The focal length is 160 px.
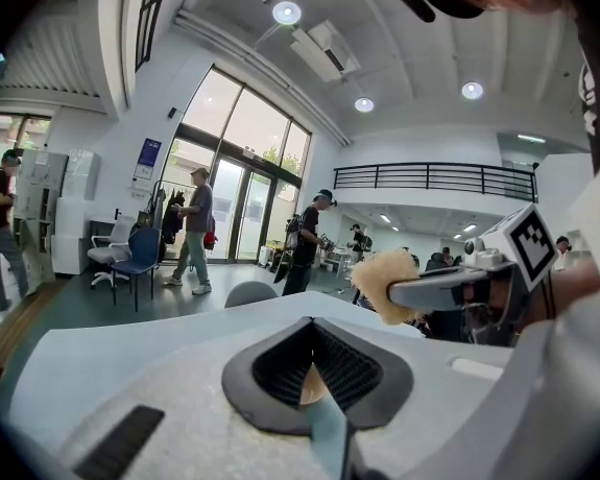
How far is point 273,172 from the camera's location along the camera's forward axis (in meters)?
4.200

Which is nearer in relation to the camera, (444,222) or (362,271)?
(362,271)

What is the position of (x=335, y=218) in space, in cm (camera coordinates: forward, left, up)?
(545.5, -125.5, 76.5)

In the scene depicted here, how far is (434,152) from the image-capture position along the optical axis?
10.214 ft

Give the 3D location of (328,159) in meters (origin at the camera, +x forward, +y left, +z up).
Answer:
(5.226, -0.985, 2.918)

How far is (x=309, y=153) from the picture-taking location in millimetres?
4836

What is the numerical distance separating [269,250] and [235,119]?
3.433 meters

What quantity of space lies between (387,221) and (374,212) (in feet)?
2.042

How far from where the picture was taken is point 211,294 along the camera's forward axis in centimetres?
210.9

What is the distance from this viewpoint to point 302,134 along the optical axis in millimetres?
4774

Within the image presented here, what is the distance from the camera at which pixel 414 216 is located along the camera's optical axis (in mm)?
4191

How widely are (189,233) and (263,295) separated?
183.8cm

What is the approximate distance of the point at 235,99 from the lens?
9.953 feet

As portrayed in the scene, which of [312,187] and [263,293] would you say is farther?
[312,187]

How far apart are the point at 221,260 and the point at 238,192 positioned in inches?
66.10

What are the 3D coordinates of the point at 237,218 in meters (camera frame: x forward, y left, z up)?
(3.729, 1.536, 0.521)

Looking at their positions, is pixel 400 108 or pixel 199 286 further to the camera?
pixel 400 108

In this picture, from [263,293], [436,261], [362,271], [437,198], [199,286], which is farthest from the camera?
[437,198]

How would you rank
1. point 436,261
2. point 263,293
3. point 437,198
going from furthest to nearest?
1. point 437,198
2. point 436,261
3. point 263,293

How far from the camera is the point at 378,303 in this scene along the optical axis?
15.9 cm

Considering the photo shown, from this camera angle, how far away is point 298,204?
15.589ft

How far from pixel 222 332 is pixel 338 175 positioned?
5973 millimetres

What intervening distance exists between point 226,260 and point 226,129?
3.131m
